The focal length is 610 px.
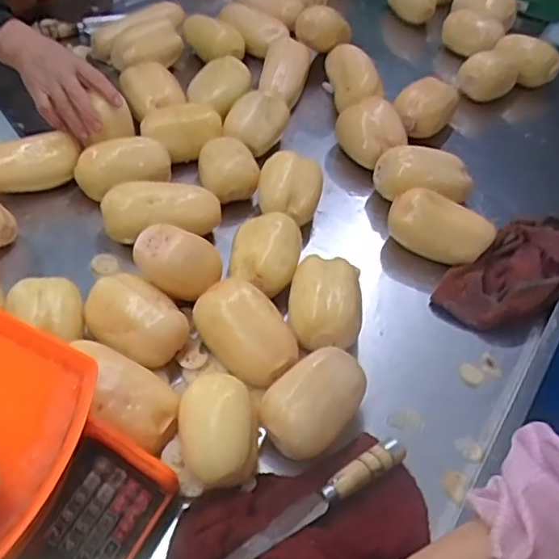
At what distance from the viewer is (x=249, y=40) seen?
1.00 meters

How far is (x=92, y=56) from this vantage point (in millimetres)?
1017

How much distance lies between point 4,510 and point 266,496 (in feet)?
0.77

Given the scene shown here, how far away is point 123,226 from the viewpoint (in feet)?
2.46

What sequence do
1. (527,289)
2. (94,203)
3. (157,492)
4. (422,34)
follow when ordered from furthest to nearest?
(422,34) → (94,203) → (527,289) → (157,492)

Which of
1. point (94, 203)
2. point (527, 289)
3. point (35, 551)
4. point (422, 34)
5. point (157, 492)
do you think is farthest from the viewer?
point (422, 34)

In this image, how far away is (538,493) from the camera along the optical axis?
1.318ft

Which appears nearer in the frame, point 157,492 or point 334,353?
point 157,492

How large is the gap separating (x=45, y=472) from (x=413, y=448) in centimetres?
36.1

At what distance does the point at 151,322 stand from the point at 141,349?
0.03 meters

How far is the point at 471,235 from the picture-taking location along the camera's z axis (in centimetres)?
74.4

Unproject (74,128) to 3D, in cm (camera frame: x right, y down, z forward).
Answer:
(-26.9, -19.9, 80.0)

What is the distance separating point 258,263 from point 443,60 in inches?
23.57

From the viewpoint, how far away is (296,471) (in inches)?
23.88

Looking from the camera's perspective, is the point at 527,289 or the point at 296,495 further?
the point at 527,289

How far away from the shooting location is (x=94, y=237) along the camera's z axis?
32.19 inches

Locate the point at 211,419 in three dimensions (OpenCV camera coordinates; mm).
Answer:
(-63, 129, 558)

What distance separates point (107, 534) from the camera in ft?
1.69

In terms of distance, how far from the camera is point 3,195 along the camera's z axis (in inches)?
32.44

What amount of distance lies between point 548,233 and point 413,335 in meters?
0.23

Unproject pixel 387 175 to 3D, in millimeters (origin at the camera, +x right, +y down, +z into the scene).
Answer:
(142, -137, 817)

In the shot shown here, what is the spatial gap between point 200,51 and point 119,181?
1.124 ft
